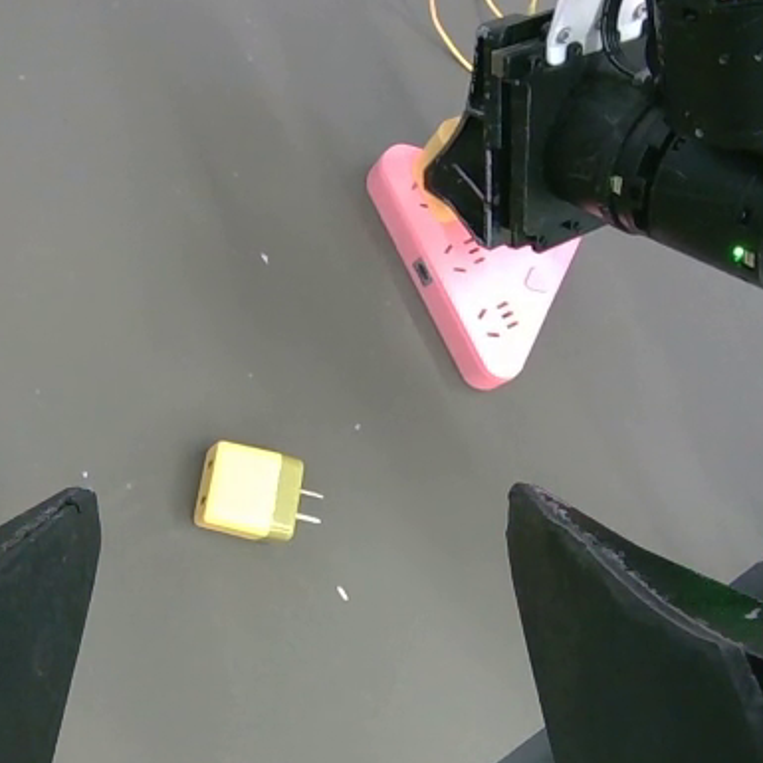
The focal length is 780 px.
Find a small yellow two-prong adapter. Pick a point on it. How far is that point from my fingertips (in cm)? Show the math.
Where the fingertips would meet: at (300, 505), depth ≈ 14.9 cm
Small yellow two-prong adapter: at (252, 492), depth ≈ 36.6 cm
Forward = object depth - fingertip depth = 36.6 - 14.9 = 21.7 cm
Right of the fingertips ≈ -2.1 cm
Down from the fingertips ≈ 2.2 cm
Total distance = √(forward² + right² + down²) = √(21.7² + (-2.1)² + 2.2²) = 21.9 cm
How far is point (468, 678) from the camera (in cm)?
41.5
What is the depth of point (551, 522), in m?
0.122
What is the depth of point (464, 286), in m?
0.441
